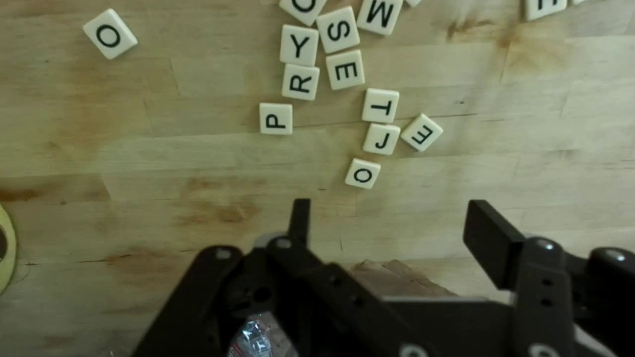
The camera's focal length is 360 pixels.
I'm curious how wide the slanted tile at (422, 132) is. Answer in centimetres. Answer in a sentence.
A grasp on the slanted tile at (422, 132) requires a jaw opening of about 1.9 centimetres.

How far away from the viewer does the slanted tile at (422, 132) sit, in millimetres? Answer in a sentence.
The depth of the slanted tile at (422, 132) is 217 millimetres.

